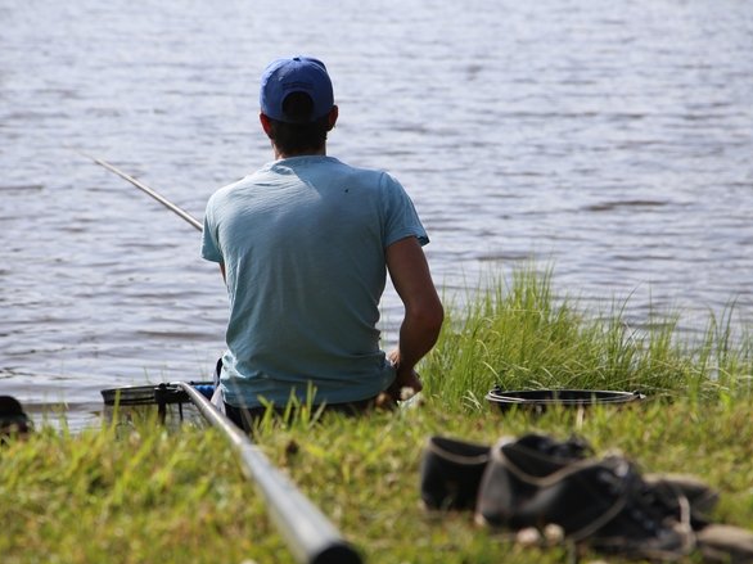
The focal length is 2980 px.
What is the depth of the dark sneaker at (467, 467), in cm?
653.5
